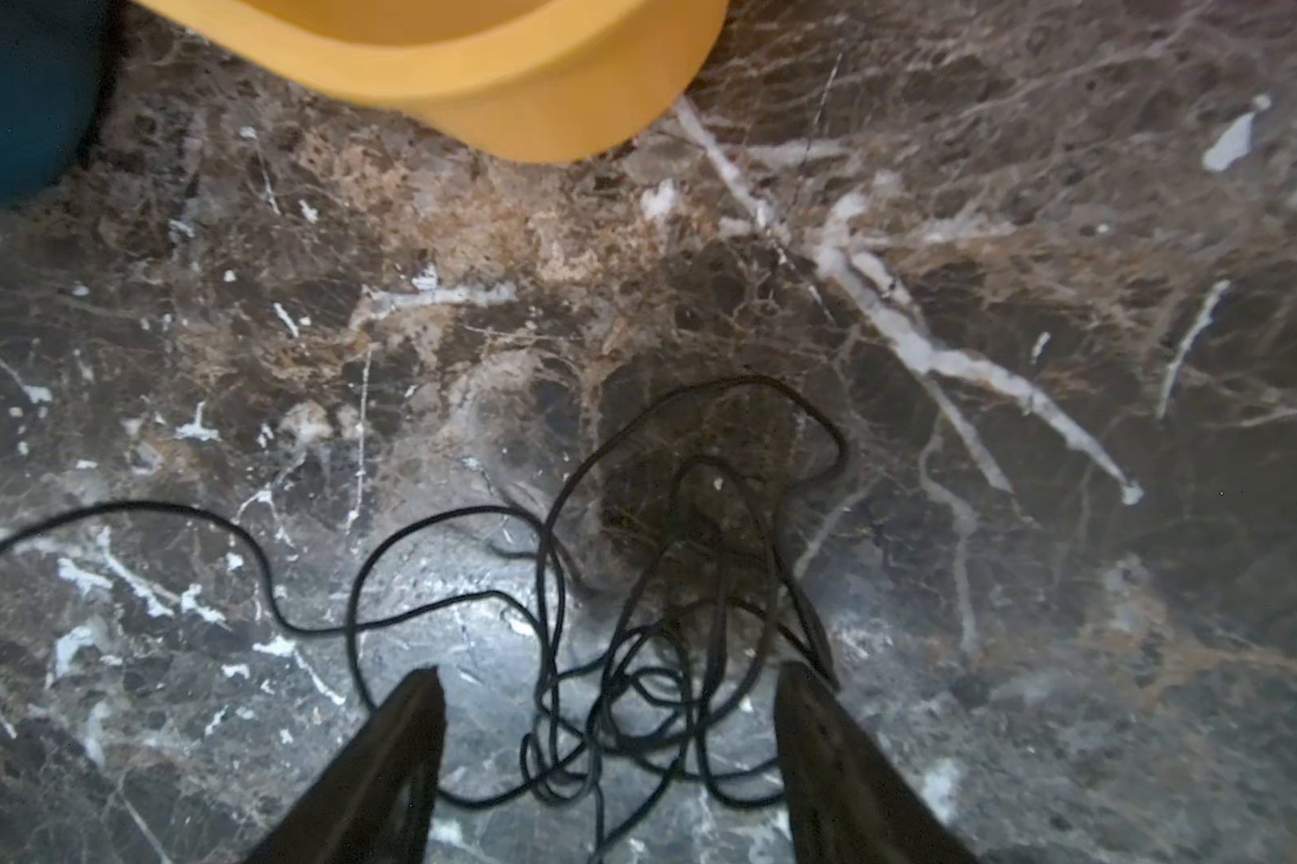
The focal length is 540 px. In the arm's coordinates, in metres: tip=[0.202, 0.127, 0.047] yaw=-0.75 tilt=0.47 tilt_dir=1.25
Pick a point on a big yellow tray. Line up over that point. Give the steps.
Big yellow tray: pixel (531, 25)
Where the gripper would land: (636, 599)
Error right in the picture ≈ -0.002 m
Error up in the picture ≈ 0.091 m
Picture right, in the arm's axes = (cos(yaw), sin(yaw)) = (cos(-0.75), sin(-0.75)) = (0.732, -0.682)
Picture up, in the arm's axes = (-sin(yaw), cos(yaw)) = (0.682, 0.732)
Move = error right × picture right + error up × picture up = -0.002 × (0.732, -0.682) + 0.091 × (0.682, 0.732) = (0.061, 0.068) m
New position = tip + move = (0.202, 0.127) + (0.061, 0.068) = (0.263, 0.195) m
Distance to move = √(0.061² + 0.068²) = 0.091 m
Lined up before the move (within 0.02 m)? 0.091 ≥ 0.02, so no
